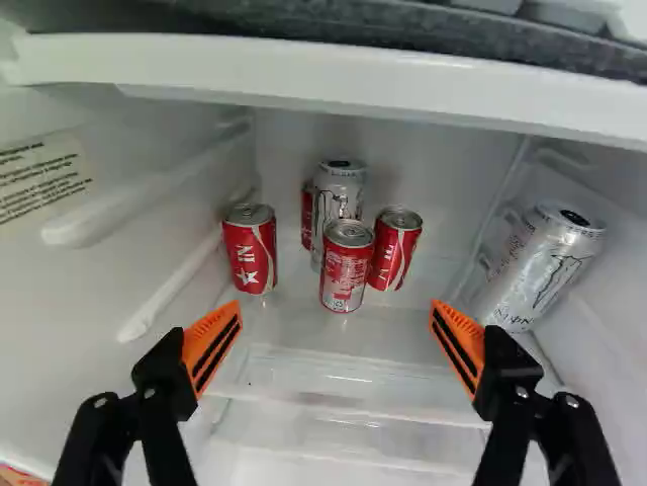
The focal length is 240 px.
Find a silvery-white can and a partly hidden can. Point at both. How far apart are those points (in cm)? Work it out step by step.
Silvery-white can: pixel (340, 179), depth ≈ 26.6 cm
Partly hidden can: pixel (349, 238), depth ≈ 25.4 cm
Gap across the image ≈ 6.6 cm
Depth gap = 26.6 - 25.4 = 1.2 cm
Straight-line distance = √(gap across the image² + depth gap²) = √(6.6² + 1.2²) = 6.7 cm
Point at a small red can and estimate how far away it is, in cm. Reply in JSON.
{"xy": [250, 223], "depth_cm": 25.5}
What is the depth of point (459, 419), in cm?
21.6
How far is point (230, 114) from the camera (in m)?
0.274
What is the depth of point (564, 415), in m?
0.095
